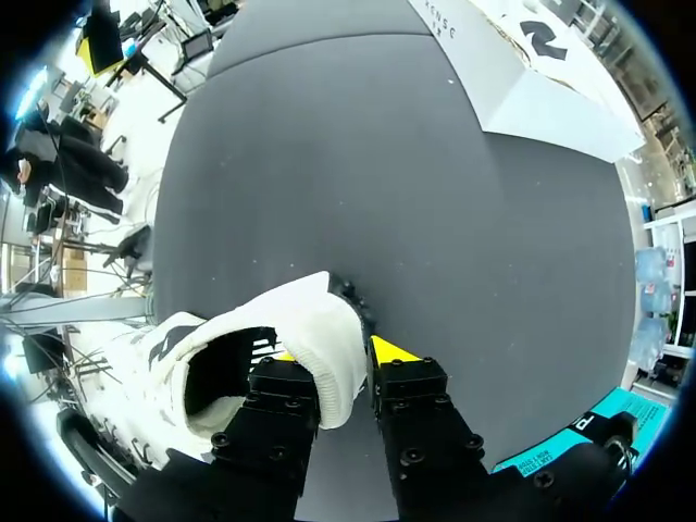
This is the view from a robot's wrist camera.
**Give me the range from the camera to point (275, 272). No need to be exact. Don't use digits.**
Nineteen centimetres.

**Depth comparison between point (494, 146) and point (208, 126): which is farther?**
Point (208, 126).

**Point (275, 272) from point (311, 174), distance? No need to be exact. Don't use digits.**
Nine centimetres.

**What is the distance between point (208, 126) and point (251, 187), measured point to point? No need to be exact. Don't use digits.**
Thirteen centimetres.

